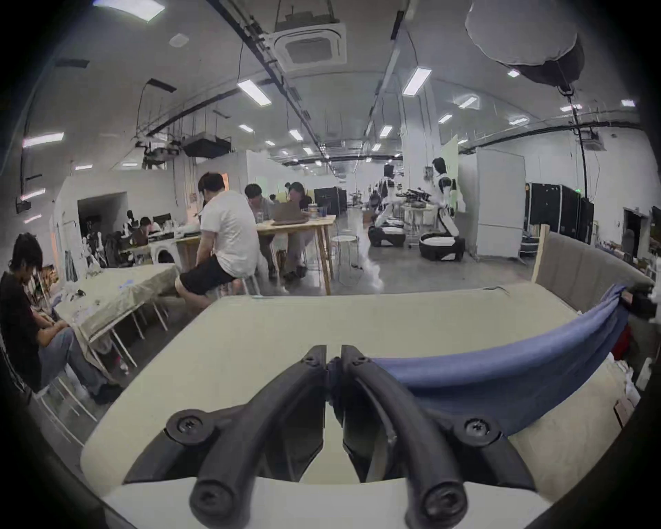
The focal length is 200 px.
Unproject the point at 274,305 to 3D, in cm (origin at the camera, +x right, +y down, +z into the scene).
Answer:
(-26.6, 19.2, 89.2)

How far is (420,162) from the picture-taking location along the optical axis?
472.9cm

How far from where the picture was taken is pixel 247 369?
1.694ft

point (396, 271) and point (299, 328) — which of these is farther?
point (396, 271)

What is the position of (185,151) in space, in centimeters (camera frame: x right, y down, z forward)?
(-461.6, -360.6, 441.2)

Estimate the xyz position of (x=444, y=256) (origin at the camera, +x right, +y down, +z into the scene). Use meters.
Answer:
(1.651, -0.122, 2.550)

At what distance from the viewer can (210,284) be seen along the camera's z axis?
1.242m

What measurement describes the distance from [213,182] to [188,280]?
0.746 m

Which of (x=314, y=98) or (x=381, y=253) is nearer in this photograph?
(x=381, y=253)

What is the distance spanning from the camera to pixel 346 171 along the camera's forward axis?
708.9 centimetres

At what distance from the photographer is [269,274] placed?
257.7cm

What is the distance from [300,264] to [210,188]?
1.302m

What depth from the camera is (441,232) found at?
281.3 cm

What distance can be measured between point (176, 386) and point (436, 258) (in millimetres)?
3038

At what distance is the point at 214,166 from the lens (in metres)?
5.772

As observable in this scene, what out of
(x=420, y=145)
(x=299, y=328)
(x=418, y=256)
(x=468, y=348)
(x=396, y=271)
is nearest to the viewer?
(x=468, y=348)

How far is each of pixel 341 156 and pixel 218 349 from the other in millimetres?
7806

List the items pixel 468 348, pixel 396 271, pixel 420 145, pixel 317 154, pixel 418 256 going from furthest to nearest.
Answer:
pixel 317 154, pixel 420 145, pixel 418 256, pixel 396 271, pixel 468 348

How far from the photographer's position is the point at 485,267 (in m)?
2.259

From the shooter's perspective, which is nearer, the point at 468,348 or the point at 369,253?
the point at 468,348

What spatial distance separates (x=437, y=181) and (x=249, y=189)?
100.47 inches

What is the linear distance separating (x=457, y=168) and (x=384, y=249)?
1.994m

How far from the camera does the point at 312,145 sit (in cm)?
693.3
